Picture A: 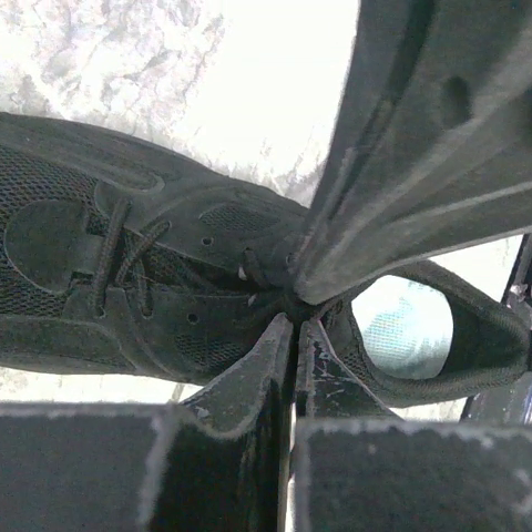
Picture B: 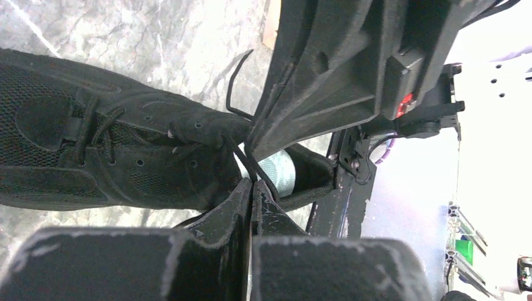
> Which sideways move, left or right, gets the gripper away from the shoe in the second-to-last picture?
right
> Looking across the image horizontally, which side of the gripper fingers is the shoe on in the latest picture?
left
